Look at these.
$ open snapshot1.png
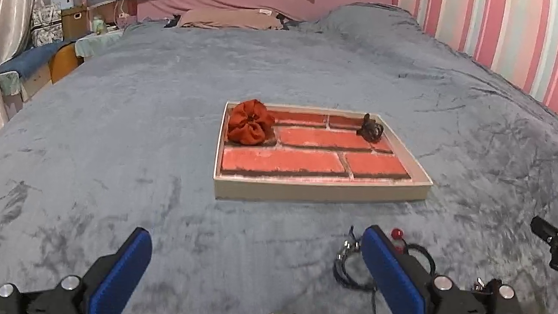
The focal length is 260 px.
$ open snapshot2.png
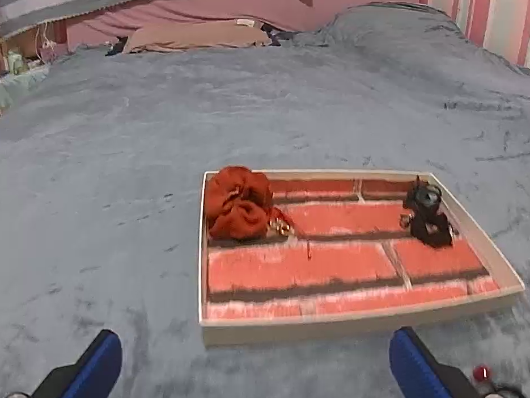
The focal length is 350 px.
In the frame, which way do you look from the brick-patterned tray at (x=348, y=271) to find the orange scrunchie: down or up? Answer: up
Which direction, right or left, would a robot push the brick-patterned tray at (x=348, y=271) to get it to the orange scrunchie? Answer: left
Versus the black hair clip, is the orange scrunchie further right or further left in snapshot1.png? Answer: left
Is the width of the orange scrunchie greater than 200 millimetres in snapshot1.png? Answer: No
